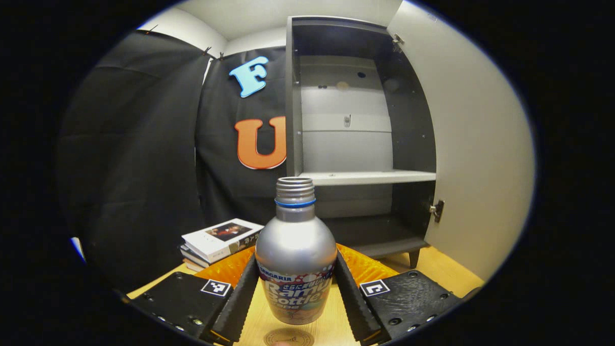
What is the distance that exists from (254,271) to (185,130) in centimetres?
88.2

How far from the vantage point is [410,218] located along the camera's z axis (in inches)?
16.15

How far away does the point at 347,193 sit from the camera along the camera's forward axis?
55.0 cm

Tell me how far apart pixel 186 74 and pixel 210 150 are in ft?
1.90

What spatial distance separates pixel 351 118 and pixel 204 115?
78.2 centimetres

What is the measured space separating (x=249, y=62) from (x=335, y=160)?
909mm

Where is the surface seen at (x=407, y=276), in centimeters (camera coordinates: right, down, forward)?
(6.4, 7.2, 6.6)

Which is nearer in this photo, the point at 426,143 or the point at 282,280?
the point at 282,280

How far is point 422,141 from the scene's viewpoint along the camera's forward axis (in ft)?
1.18

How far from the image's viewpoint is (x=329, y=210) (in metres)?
0.56

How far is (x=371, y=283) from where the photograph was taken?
70 millimetres

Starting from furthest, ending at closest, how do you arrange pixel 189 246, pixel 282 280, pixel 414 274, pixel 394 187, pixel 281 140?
pixel 281 140 → pixel 394 187 → pixel 189 246 → pixel 282 280 → pixel 414 274

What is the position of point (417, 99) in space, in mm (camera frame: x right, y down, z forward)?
(317, -239, 339)

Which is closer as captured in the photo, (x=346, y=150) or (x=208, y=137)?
(x=346, y=150)

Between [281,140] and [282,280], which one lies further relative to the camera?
[281,140]

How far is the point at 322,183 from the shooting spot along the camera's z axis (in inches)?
11.54

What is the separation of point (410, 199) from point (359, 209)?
19.3 cm

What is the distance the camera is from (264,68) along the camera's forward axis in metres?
0.77

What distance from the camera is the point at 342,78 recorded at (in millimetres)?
554

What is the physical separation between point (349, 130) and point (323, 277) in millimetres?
546

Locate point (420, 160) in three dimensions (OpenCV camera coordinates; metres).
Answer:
(0.323, -0.043, 0.381)

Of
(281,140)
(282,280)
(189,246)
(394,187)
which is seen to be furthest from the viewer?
(281,140)

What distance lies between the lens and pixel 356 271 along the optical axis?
9.2 centimetres
